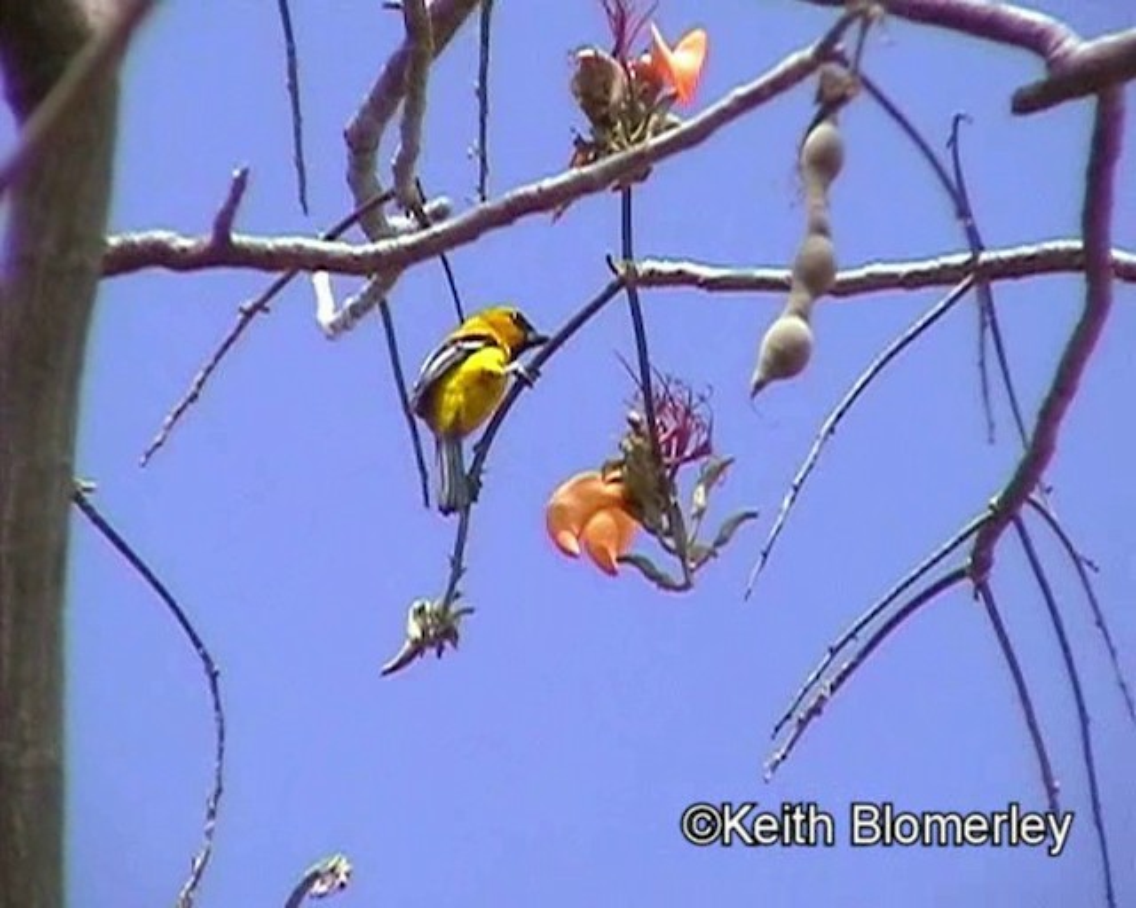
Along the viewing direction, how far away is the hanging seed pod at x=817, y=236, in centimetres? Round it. Around 222 centimetres
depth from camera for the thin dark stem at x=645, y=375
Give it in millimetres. Around 2892 millimetres
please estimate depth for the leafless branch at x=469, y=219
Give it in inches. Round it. Around 94 inches
